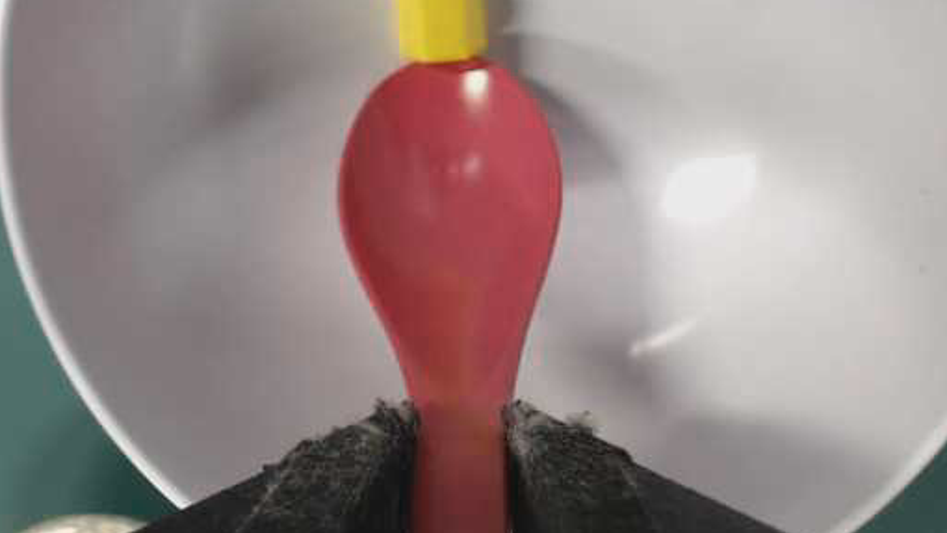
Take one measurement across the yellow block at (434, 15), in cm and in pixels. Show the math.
Real size ≈ 1.5 cm
Endpoints: (397, 19), (484, 12)
Size in pixels = sqrt((484 - 397)^2 + (19 - 12)^2) = 87 px
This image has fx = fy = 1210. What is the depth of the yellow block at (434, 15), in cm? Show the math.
Distance = focal length * real size / size in pixels = 1210 * 1.5 / 87 = 20.9 cm
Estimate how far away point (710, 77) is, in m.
0.227
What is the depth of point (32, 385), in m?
0.262
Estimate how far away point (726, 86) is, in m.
0.227
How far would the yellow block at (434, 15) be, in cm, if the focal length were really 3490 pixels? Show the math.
Distance = focal length * real size / size in pixels = 3490 * 1.5 / 87 = 60.2 cm
